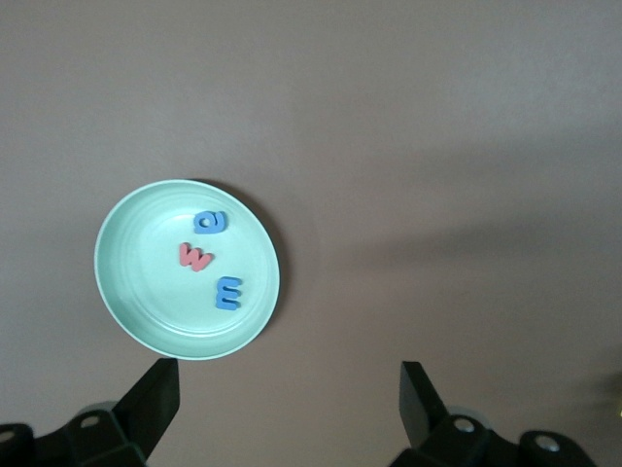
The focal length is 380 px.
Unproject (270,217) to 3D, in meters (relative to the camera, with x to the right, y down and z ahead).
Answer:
(-0.046, -0.022, 0.403)

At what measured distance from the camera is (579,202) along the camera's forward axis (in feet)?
1.25

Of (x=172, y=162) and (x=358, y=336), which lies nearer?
(x=172, y=162)

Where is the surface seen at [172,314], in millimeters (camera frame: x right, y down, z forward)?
(-162, 88, 431)

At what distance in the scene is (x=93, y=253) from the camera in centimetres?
42.6

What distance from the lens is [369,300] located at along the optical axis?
16.44 inches

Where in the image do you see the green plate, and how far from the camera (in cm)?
[127,311], 42.2 cm

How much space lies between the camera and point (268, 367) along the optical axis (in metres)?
0.45

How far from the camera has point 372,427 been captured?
455mm

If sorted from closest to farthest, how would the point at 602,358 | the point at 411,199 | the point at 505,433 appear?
the point at 411,199 → the point at 602,358 → the point at 505,433

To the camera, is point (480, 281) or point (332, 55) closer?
point (332, 55)

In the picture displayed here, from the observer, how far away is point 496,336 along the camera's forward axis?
41.8 centimetres

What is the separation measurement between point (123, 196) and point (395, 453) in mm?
441

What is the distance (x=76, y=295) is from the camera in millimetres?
439

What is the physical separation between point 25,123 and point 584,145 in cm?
57.4

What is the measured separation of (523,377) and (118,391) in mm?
487

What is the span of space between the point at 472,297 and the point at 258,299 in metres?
0.23

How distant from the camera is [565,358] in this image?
419mm
